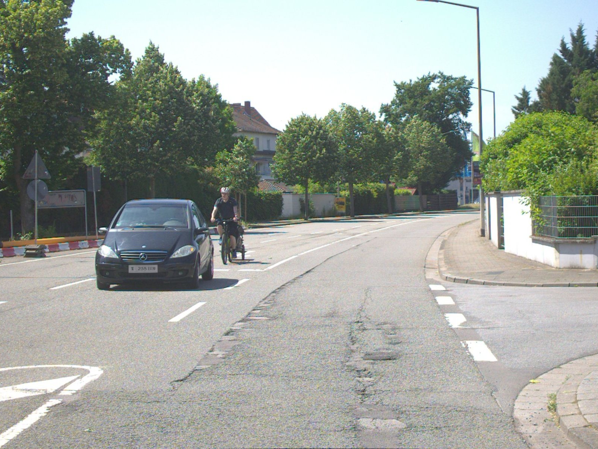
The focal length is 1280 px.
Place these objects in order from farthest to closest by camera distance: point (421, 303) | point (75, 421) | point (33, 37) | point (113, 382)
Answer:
point (33, 37), point (421, 303), point (113, 382), point (75, 421)

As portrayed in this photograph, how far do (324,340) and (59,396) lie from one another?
14.1 feet

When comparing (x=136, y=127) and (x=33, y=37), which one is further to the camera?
(x=136, y=127)

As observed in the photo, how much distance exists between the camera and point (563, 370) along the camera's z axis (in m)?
11.6

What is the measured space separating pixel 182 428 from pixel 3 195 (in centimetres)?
4891

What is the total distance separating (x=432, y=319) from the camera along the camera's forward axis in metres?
16.0

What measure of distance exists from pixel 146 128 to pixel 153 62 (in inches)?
136

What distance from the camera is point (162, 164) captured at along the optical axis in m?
62.1

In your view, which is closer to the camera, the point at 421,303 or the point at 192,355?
the point at 192,355

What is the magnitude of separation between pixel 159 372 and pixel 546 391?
11.3 ft

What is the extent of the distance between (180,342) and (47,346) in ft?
4.66

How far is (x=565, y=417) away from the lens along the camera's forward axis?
9364mm

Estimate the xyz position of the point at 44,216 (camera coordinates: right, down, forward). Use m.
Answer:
(-10.45, -0.34, 52.74)

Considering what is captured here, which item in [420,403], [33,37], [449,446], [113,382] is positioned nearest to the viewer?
[449,446]

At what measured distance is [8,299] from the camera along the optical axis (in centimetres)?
2003

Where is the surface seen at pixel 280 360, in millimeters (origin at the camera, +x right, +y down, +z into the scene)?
(-186, 1317, 12550)

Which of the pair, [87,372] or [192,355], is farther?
[192,355]

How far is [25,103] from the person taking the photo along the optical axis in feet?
164

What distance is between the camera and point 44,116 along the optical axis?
50.7 meters

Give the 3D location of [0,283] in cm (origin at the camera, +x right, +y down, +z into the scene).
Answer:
(-561, 111, 2418)

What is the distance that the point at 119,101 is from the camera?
53215 millimetres

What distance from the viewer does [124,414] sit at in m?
9.44

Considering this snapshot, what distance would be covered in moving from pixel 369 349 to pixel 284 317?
3.79 meters
